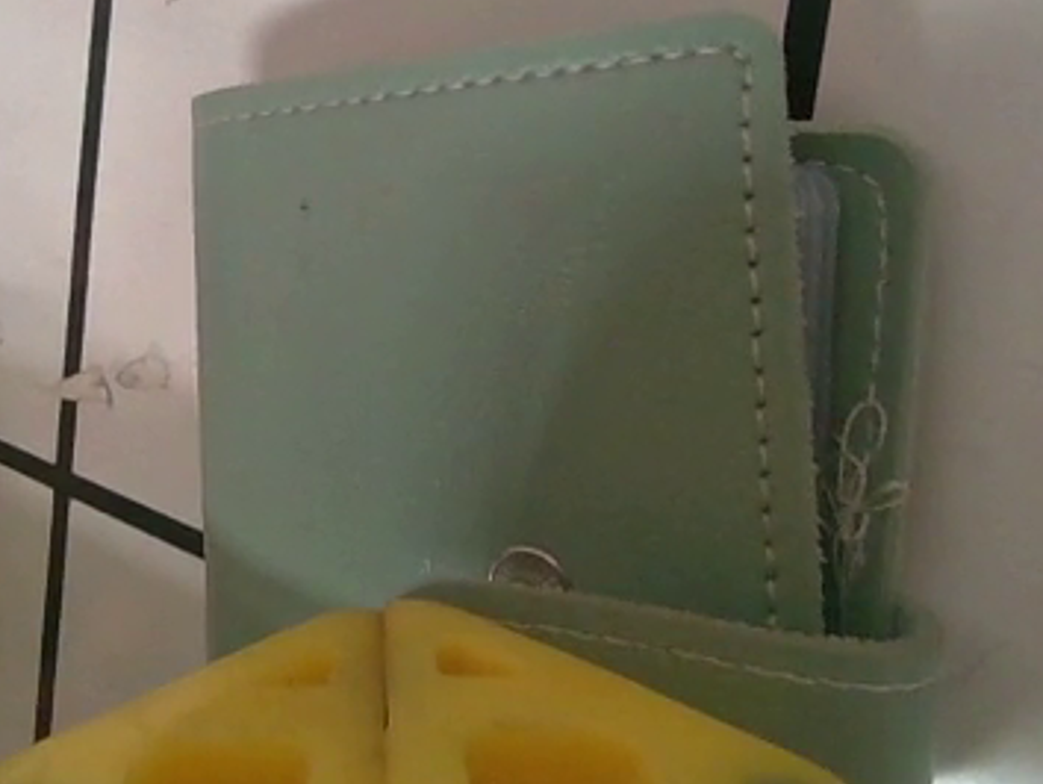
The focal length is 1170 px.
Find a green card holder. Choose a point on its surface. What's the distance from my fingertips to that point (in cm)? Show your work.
Where the fingertips would meet: pixel (384, 672), depth ≈ 9.3 cm
Green card holder: pixel (499, 316), depth ≈ 10.9 cm
Ahead = object depth - fingertip depth = 10.9 - 9.3 = 1.6 cm
Right of the fingertips ≈ 1.1 cm
Down from the fingertips ≈ -2.7 cm
Straight-line distance = sqrt(ahead^2 + right^2 + down^2) = sqrt(1.6^2 + 1.1^2 + (-2.7)^2) = 3.3 cm
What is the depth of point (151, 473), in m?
0.166
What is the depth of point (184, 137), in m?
0.159
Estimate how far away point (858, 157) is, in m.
0.105
